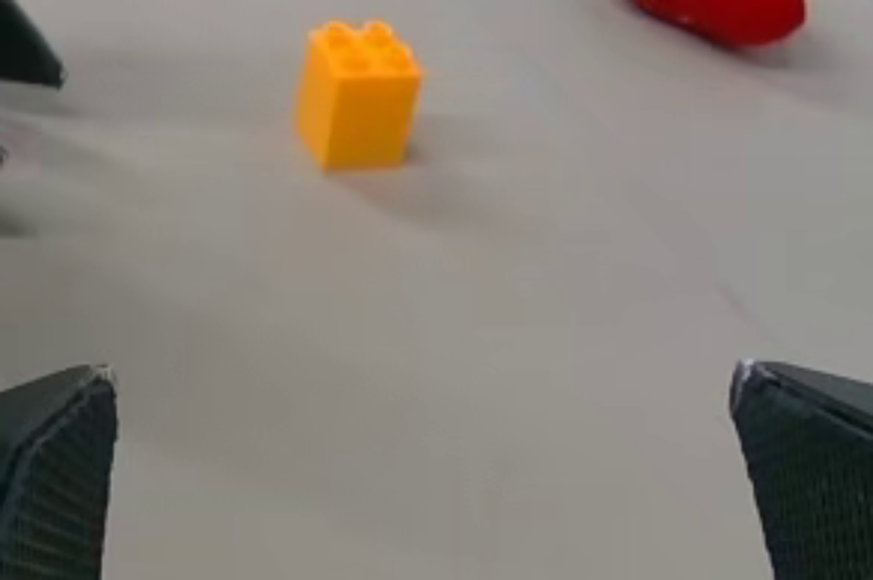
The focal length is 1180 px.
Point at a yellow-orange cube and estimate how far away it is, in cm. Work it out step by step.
Position in the image: (360, 73)
Edges: (346, 169), (371, 22)
Apparent size = √((371 − 346)² + (169 − 22)²) = 149 px
Actual size ≈ 5.1 cm
Distance from the camera = focal length × actual size / apparent size = 1180 × 5.1 / 149 = 40.4 cm
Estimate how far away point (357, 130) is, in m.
0.381
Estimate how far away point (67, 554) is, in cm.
8.5
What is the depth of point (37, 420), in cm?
8.2
